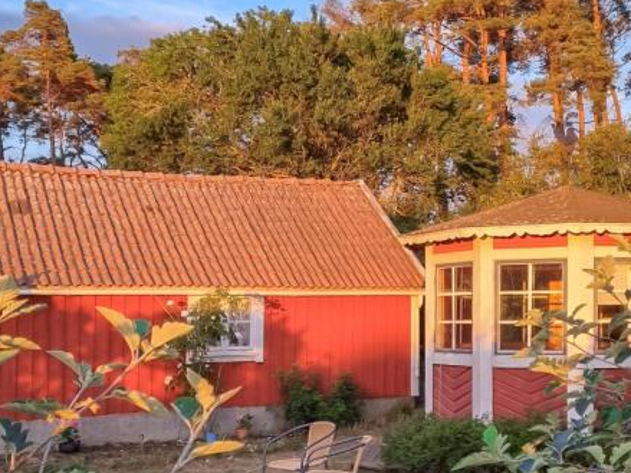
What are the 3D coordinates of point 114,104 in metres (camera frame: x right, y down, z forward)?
(-6.84, -4.50, 29.30)

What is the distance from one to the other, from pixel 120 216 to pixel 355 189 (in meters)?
5.02

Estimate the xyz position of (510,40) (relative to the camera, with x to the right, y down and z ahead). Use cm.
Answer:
(625, -626, 2833)

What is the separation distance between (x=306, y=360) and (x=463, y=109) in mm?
13203

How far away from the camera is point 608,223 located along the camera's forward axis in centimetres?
1120

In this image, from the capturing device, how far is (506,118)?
91.6 ft

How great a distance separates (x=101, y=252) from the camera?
509 inches

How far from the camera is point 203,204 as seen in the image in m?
15.1

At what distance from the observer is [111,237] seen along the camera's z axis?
43.7 ft

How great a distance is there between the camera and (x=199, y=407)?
1698 mm

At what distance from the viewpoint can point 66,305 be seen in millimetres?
12221

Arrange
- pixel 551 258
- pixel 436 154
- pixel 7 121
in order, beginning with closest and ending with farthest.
pixel 551 258, pixel 436 154, pixel 7 121

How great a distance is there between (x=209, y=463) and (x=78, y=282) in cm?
310

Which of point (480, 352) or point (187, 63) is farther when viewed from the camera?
point (187, 63)

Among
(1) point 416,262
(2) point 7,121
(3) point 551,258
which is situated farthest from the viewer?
(2) point 7,121

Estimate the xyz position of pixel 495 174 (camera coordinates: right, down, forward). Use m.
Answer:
(5.22, -1.80, 25.67)

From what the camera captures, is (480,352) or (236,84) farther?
(236,84)

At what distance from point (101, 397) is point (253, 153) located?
72.6 ft

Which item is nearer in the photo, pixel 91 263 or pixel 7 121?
pixel 91 263

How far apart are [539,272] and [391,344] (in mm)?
3575

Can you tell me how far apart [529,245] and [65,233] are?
6.81 metres

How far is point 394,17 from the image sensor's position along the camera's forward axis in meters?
28.7

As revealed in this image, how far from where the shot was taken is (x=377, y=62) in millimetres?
24392
